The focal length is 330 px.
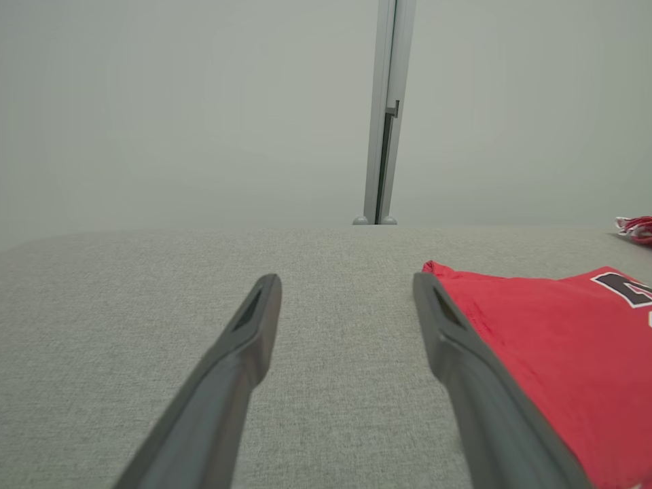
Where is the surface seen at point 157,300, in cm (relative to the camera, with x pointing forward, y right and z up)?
(30.4, -14.8, -5.0)

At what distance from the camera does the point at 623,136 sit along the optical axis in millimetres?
733

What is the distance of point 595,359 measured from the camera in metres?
0.193

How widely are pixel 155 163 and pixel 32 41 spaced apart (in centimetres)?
28.7

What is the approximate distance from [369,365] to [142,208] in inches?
29.15

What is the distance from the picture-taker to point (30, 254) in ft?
1.347

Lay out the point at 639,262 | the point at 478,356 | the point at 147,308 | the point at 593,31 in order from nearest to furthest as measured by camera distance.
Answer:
the point at 478,356
the point at 147,308
the point at 639,262
the point at 593,31

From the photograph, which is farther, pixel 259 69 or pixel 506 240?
pixel 259 69

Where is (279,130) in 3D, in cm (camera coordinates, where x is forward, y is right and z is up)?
(72.6, -9.6, 24.2)

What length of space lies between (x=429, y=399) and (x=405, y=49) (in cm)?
67.7

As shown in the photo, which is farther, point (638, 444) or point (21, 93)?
point (21, 93)

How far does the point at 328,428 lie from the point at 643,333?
0.753ft

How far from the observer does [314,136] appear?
73.4 centimetres

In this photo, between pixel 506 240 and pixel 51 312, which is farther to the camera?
pixel 506 240

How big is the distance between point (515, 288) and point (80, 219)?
2.978 ft

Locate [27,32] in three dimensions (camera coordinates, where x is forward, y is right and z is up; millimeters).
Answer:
(629, -541, 386)

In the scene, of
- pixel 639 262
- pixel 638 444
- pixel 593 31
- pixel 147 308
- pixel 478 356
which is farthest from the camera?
pixel 593 31

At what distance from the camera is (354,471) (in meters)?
0.172

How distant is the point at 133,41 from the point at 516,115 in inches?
31.07

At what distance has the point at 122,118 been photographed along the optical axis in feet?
2.319

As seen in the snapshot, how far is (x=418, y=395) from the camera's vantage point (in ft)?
0.683

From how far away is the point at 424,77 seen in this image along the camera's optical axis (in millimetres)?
684

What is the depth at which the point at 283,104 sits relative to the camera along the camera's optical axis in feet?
2.307
